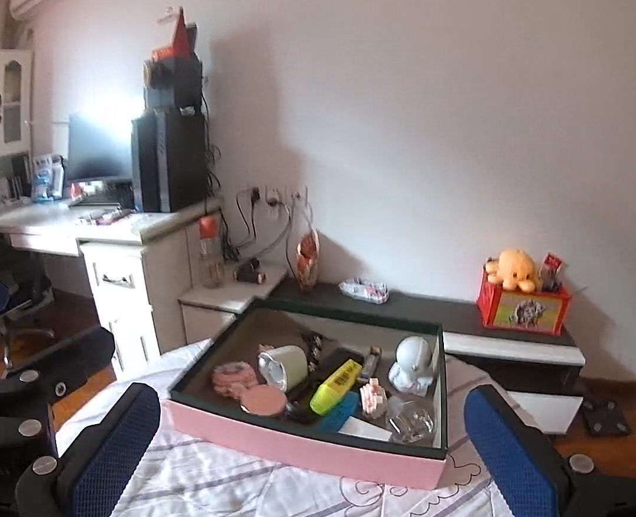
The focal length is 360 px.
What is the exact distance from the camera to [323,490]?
29.0 centimetres

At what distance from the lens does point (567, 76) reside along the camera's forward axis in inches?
41.00

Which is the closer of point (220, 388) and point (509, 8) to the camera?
point (220, 388)

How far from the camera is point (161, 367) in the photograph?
447 millimetres

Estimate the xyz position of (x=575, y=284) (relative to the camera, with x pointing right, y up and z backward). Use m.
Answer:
(1.094, -0.090, -1.267)

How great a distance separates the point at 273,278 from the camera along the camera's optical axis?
1.435 meters

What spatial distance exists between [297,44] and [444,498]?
1.469 meters

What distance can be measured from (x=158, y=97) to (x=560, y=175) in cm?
153.8

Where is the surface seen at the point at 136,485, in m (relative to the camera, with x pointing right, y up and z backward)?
(-0.173, -0.214, -0.266)

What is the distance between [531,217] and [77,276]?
8.088ft

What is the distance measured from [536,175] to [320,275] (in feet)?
3.225

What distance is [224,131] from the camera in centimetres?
143.9

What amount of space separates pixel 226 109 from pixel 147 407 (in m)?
1.507

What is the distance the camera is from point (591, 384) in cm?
133.6

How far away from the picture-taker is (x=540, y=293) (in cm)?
111.8

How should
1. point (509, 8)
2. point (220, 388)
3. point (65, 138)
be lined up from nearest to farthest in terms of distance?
point (220, 388) < point (509, 8) < point (65, 138)

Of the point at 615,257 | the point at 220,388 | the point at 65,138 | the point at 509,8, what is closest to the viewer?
the point at 220,388

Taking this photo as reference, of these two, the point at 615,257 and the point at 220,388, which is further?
the point at 615,257

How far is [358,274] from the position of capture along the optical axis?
1.494 meters

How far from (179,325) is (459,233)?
1.127 metres

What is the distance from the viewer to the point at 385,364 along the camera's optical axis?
0.482 metres

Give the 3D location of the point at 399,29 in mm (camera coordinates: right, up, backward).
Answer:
(309, 870, -1162)
